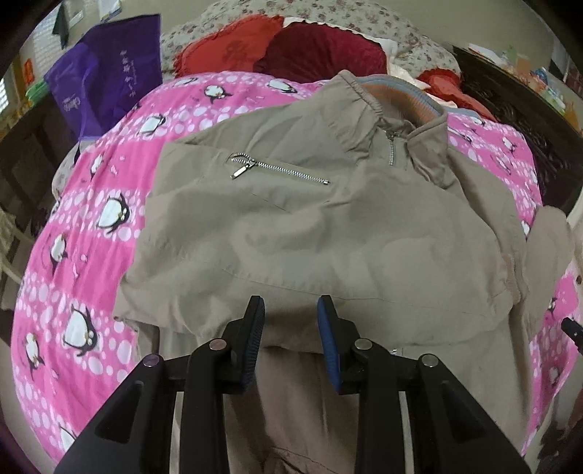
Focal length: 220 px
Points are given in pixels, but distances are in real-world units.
How far apart, point to point, are the spot at pixel (184, 374) and the spot at pixel (323, 159)? No need to be exact. About 21 centimeters
How far apart, point to point, are the spot at pixel (255, 77) and the spot at pixel (146, 179)? No need to be exact. About 25 centimeters
How far apart, point to point, are the spot at pixel (101, 288) and the spot at pixel (175, 322)? No need to be exact. About 12 centimeters
Work out which of the spot at pixel (146, 179) and the spot at pixel (336, 380) is closer to the camera. The spot at pixel (336, 380)
quick q: the spot at pixel (323, 159) farther from cam than the spot at pixel (184, 374)? Yes or no? Yes
Distance to the spot at pixel (255, 77) exceeds distance to the spot at pixel (175, 322) by how much? No need to be exact. About 17 centimeters
How far away does the spot at pixel (101, 288) sit from the point where this was shot? No need to be exact. About 16 centimeters
